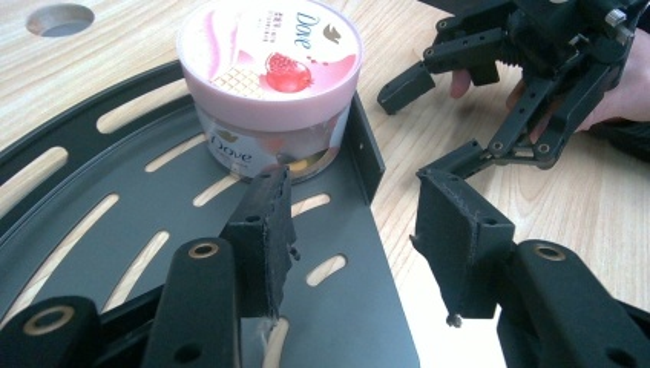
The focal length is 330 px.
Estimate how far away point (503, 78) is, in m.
0.298
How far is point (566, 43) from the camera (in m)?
0.175
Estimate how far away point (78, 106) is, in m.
0.177
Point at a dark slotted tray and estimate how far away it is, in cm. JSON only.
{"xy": [348, 330], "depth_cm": 16.6}
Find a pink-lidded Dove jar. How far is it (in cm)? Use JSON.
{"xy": [269, 52], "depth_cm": 16.7}
